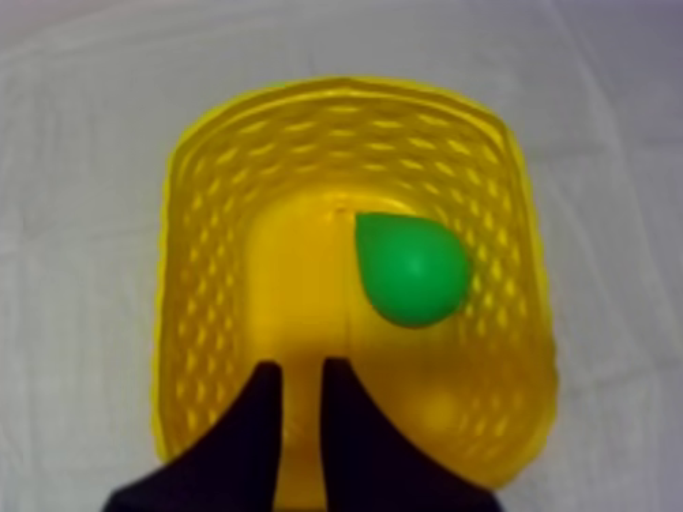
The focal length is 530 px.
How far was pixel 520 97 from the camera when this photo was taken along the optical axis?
379mm

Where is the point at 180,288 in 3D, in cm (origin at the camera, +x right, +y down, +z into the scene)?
(-7.5, 1.5, 24.0)

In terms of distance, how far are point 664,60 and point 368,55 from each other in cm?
28.0

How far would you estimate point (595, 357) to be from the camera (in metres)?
0.316

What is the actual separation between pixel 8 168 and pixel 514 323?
37.8 cm

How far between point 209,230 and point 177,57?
0.190 metres

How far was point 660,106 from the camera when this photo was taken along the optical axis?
382mm

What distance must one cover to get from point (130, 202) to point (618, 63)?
0.413 metres

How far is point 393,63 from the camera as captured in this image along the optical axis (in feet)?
1.269

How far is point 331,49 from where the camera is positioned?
39.0cm

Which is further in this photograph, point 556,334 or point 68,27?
point 68,27

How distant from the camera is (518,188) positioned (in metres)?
0.247

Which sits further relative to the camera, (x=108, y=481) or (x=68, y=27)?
(x=68, y=27)

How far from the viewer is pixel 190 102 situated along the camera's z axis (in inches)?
14.64

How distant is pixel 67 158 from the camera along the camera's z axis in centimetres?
35.7

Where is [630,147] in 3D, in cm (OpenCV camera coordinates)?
(22.9, -8.5, 36.7)

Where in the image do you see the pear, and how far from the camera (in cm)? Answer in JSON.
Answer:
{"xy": [412, 266], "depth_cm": 29.0}

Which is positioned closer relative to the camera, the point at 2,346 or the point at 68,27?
the point at 2,346

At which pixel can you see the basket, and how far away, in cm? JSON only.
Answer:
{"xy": [210, 245], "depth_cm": 28.1}
